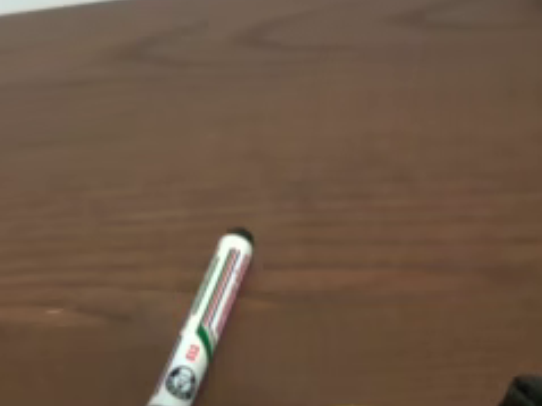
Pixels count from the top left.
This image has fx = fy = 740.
<question>Please verify whether the lens is less than 0.5 m from the spot at pixel column 520, row 257. Answer yes or no.</question>
<answer>yes</answer>
<question>Given 0.8 m, is the spot at pixel column 94, row 187 nearer the camera than that? Answer yes or no.</question>
<answer>yes</answer>
<question>Of the spot at pixel column 520, row 357 and the spot at pixel column 391, row 189, which one is farther from the camera?</question>
<answer>the spot at pixel column 391, row 189</answer>
<question>The spot at pixel column 5, row 153 — depth, in metres?</question>
<answer>approximately 0.42 m</answer>
<question>Please report the distance between the lens and the spot at pixel column 416, row 302. Give it in metres.</question>
<answer>approximately 0.32 m</answer>
<question>Estimate the real-world distance between the spot at pixel column 391, row 189 and the spot at pixel column 402, row 1. Give it in metres.</question>
<answer>approximately 0.22 m</answer>
